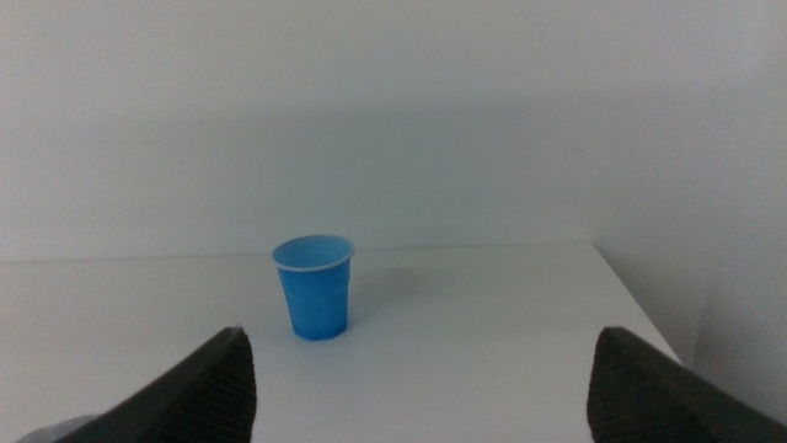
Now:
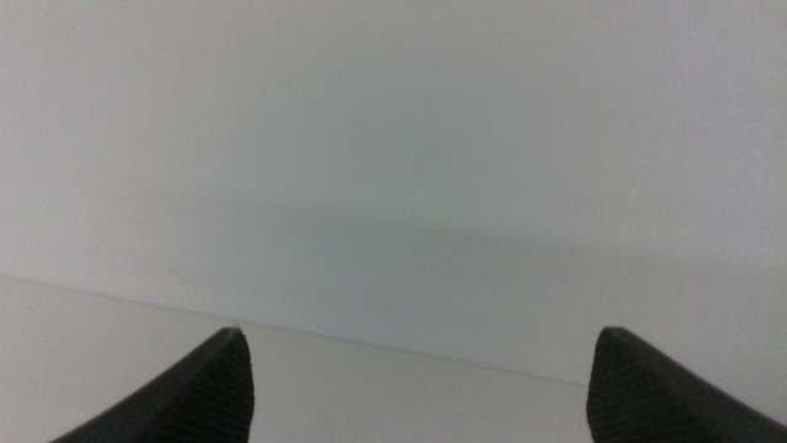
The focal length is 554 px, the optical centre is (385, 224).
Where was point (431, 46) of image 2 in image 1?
out of view
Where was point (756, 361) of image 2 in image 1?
[627, 181]
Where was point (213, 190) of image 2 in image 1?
[76, 113]
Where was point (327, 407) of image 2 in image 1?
[236, 302]
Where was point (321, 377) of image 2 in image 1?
[227, 282]
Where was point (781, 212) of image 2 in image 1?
[619, 31]
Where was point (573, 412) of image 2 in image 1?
[475, 263]
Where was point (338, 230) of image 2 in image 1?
[217, 132]
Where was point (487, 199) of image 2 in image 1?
[357, 70]
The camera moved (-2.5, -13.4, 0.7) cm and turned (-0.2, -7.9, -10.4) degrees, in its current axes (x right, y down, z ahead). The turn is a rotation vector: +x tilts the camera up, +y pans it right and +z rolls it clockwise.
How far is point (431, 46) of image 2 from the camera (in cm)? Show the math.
Match in image 1: out of view, so can't triangulate
Depth by eye ≈ 52.7 cm
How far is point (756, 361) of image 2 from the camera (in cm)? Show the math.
Match in image 1: (627, 181)
Lens distortion: small
With the camera's turn undone = (627, 181) rotated by (0.2, 7.9, 10.4) degrees = (729, 231)
Disparity in y = 231 - 361 = -130 px
Pixels from centre = 231 - 224 = 7 px
Depth = (focal length × move down - pixels from centre × move ahead) / disparity = (554 × (-13.4) - 7 × 0.7) / (-130) = (-7423.6 - 4.9) / (-130) = -7428.5 / (-130) = 57.1 cm
